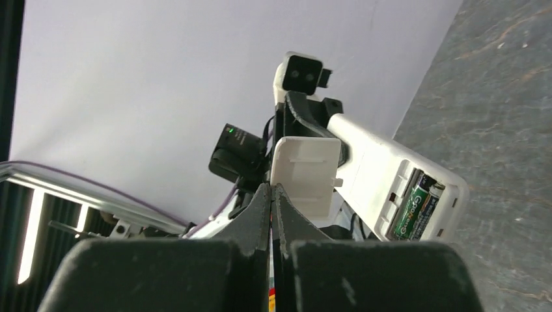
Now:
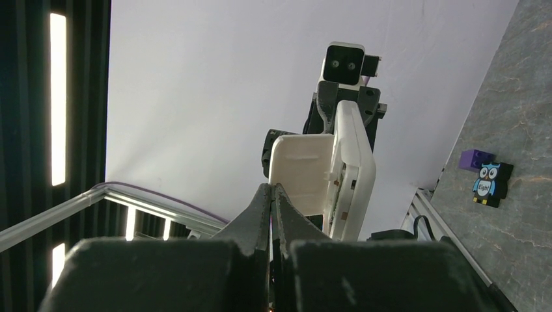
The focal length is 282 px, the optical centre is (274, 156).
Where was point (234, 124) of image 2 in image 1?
[177, 109]
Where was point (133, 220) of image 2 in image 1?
[40, 205]
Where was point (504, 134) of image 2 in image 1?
[429, 145]
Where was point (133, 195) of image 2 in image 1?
[46, 178]
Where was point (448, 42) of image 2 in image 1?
[389, 56]
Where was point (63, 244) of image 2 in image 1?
out of view
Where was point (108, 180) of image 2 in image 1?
[14, 159]
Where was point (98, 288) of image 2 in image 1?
on the gripper
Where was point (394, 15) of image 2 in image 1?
[346, 22]
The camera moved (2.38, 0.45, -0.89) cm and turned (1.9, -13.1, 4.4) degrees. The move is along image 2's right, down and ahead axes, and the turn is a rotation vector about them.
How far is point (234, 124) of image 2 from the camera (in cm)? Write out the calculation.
Same point in image 1: (177, 109)
Lens distortion: small
Without the rotation = (177, 109) rotated by (-1.9, 13.1, -4.4) degrees = (242, 125)
Parallax in x = 242 - 234 = 8 px, too small to triangulate
Depth by eye ~ 78.2 cm
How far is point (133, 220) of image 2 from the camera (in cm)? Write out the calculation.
Same point in image 1: (40, 205)
Lens distortion: small
Without the rotation = (40, 205) rotated by (-1.9, 13.1, -4.4) degrees = (136, 220)
Parallax in x = 136 - 133 = 3 px, too small to triangulate
Depth by eye ~ 305.4 cm
